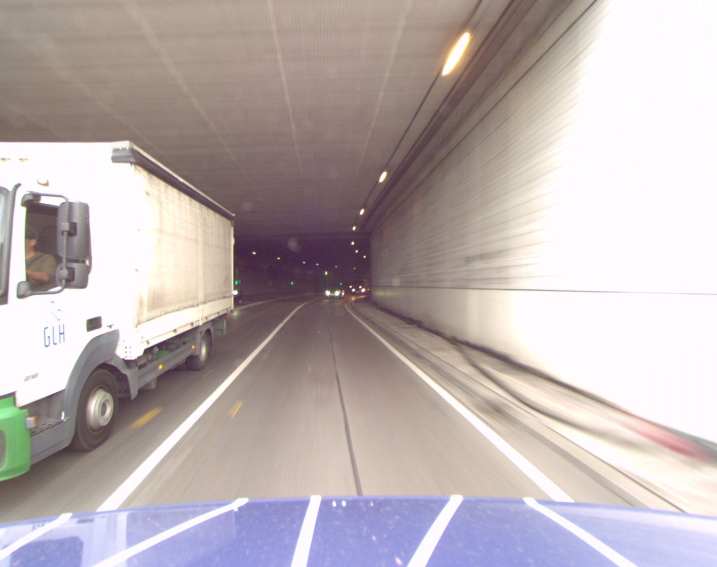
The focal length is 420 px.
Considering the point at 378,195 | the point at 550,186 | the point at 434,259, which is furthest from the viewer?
the point at 378,195

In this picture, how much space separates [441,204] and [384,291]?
37.7 ft

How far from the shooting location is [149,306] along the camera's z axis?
4.61 metres

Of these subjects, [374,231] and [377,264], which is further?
[374,231]

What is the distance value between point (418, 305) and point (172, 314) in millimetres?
10164

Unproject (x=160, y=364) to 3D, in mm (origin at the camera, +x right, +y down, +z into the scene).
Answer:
(-2914, 1190, 5881)

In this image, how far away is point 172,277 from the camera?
5371 mm

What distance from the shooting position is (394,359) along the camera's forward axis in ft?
29.1

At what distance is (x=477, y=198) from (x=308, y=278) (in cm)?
5849

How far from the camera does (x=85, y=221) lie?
12.0 feet

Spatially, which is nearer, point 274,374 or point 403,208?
point 274,374

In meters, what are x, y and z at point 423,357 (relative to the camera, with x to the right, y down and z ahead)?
(1.35, 1.55, 8.91)

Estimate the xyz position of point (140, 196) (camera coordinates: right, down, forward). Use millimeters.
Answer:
(-2397, -953, 4391)

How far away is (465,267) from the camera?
980cm

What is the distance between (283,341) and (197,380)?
4897 mm

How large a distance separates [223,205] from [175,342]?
1487 cm

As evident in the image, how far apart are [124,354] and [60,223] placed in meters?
1.84

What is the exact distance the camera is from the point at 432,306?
498 inches

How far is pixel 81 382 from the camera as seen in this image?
3469 mm

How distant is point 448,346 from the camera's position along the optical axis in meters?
10.2

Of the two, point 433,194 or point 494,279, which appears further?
point 433,194

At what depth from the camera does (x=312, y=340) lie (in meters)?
11.7

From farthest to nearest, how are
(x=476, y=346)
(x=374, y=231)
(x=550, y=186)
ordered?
(x=374, y=231)
(x=476, y=346)
(x=550, y=186)
